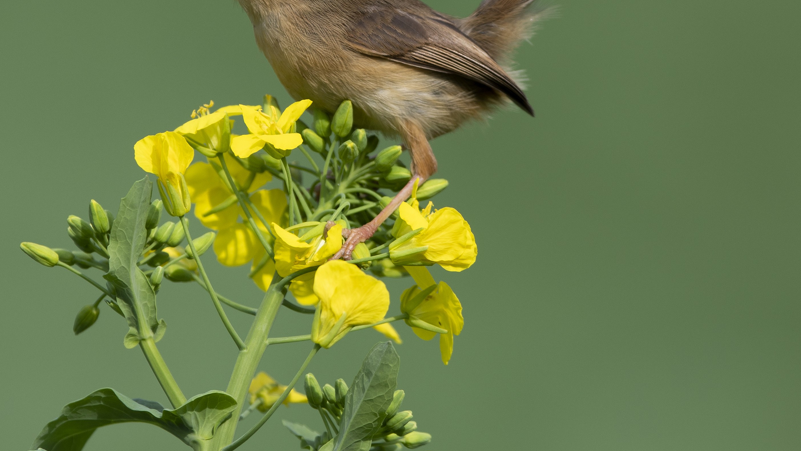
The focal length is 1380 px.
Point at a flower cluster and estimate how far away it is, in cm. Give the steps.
Location: (311, 217)
Endpoints: (153, 135), (459, 305)
Span in pixels = √((459 − 153)² + (305 − 135)²) = 350 px
Physical span ≈ 4.3 cm
Distance from the camera = focal length × physical span / span in pixels = 1380 × 4.3 / 350 = 17.0 cm
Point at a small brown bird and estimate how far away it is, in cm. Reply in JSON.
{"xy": [412, 37], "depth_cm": 23.8}
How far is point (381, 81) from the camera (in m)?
0.229
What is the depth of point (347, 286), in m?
0.155
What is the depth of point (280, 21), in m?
0.234
